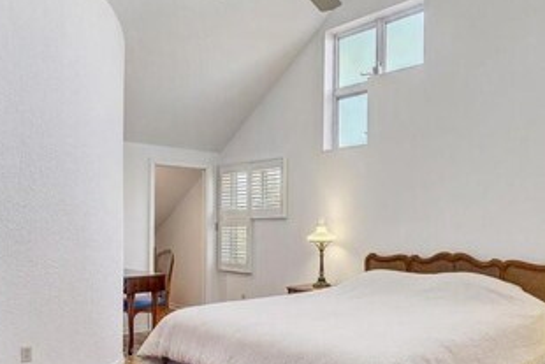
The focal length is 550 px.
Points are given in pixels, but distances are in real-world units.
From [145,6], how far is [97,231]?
2083 mm

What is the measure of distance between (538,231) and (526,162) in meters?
0.55

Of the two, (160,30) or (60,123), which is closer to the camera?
(60,123)

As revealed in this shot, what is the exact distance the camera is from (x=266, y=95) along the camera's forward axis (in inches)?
274

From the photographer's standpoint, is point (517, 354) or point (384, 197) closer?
point (517, 354)

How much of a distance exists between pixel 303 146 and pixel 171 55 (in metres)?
1.65

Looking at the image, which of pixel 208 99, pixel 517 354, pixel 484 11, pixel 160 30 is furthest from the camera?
pixel 208 99

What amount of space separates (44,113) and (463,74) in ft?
11.0

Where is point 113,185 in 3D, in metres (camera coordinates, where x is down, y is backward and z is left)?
(0.05, -5.20, 1.36)

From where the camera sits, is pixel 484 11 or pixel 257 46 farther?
pixel 257 46

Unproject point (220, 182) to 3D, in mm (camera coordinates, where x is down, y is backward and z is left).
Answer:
(19, -7780, 660)

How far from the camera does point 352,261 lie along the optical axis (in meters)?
5.52

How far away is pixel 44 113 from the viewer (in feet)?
15.1

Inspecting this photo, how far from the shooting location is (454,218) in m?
4.54

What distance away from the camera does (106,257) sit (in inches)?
197

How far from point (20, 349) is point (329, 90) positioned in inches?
149

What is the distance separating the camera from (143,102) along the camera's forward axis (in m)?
6.56

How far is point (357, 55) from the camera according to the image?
234 inches

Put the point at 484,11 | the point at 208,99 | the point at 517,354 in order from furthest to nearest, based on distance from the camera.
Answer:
1. the point at 208,99
2. the point at 484,11
3. the point at 517,354

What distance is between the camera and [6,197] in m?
4.38

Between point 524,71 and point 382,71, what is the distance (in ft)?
5.47

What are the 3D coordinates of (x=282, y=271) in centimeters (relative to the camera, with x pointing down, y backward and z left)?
(107, -653, -14)

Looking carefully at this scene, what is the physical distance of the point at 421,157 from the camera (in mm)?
4878
